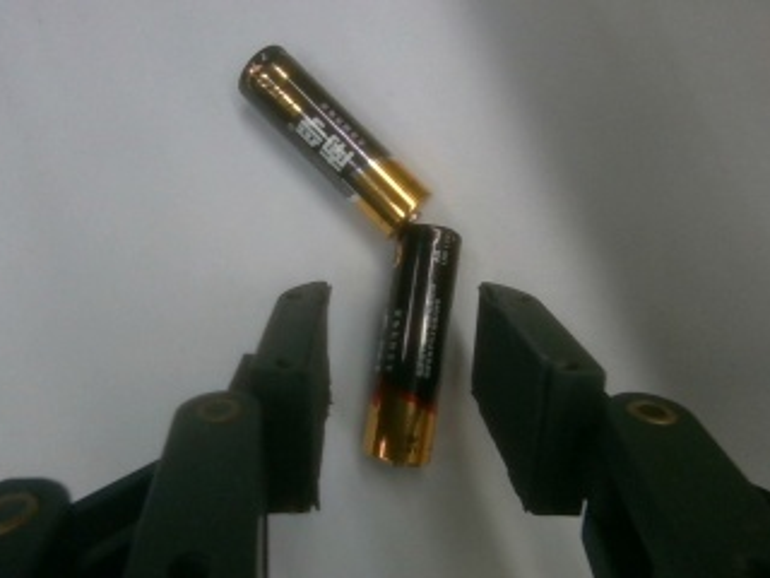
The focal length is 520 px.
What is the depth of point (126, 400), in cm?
11.3
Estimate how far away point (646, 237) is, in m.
0.122
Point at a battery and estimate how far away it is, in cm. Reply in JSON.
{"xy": [410, 350], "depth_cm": 10.4}
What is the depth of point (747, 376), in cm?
11.8
